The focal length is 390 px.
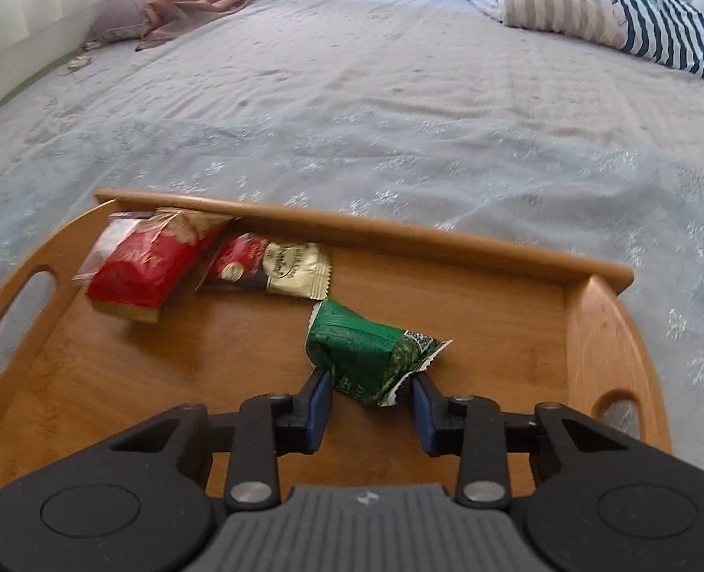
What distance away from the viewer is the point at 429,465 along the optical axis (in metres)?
0.15

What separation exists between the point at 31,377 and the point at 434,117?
0.38 m

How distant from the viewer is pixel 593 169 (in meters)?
0.27

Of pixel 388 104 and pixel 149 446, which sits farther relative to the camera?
pixel 388 104

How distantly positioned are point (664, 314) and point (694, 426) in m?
0.07

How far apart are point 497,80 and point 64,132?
23.27 inches

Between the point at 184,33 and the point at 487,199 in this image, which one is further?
the point at 184,33

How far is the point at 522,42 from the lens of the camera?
0.60 m

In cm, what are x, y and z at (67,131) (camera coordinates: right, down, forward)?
(-39.9, -21.2, 42.1)

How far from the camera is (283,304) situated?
0.20 metres

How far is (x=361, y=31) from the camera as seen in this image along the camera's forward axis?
0.60 metres

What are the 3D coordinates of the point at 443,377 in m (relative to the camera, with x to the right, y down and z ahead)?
(0.041, 0.041, 0.175)

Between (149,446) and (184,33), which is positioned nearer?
(149,446)

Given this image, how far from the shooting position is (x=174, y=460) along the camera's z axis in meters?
0.07

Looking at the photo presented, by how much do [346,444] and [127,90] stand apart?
0.60 meters

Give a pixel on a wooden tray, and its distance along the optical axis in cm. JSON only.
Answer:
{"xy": [481, 314], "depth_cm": 19.5}

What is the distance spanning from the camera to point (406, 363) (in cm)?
13.5

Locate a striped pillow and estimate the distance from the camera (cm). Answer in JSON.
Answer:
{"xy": [642, 26], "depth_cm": 60.9}

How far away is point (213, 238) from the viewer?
22.0 cm

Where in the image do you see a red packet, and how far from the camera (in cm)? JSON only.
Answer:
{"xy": [143, 272], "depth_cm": 18.1}

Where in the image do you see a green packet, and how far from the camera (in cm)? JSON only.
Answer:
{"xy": [364, 352], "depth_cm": 13.5}
